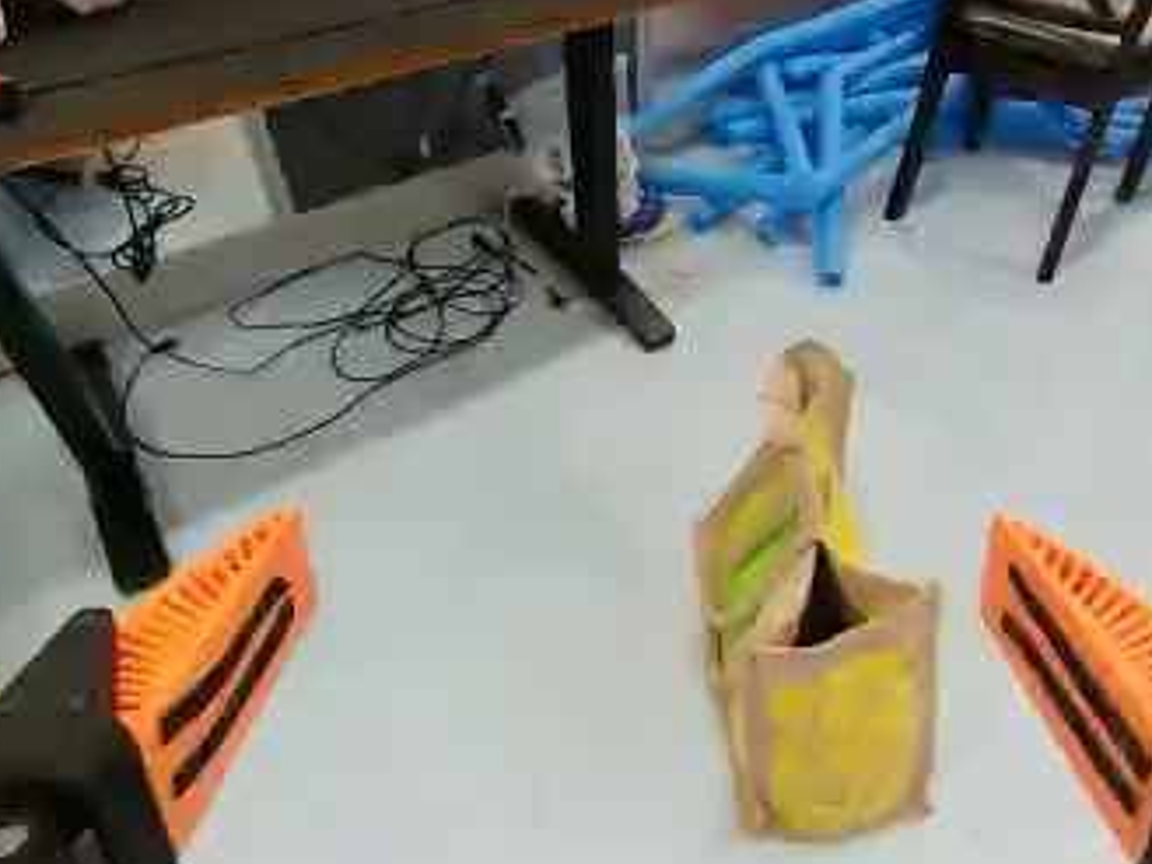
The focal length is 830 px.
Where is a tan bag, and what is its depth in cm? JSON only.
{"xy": [831, 683], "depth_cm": 78.4}
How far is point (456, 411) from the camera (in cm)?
142.5
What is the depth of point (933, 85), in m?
1.69
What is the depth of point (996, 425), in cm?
140.1
